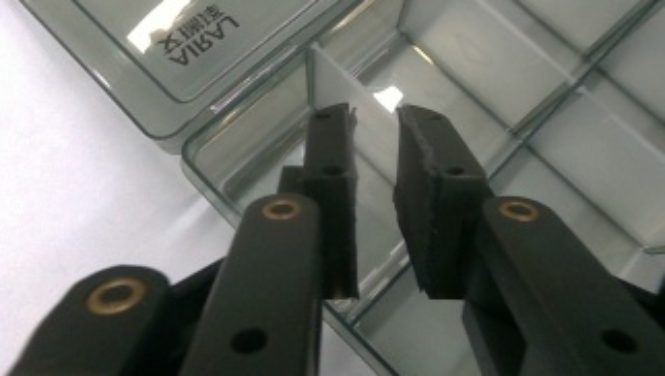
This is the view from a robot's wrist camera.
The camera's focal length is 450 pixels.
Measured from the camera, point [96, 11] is 17 centimetres away.
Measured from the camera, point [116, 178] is 16 centimetres away.
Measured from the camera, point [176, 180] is 16 centimetres away.
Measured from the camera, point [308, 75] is 14 centimetres away.
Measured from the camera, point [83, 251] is 15 centimetres away.
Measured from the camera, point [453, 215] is 8 centimetres away.
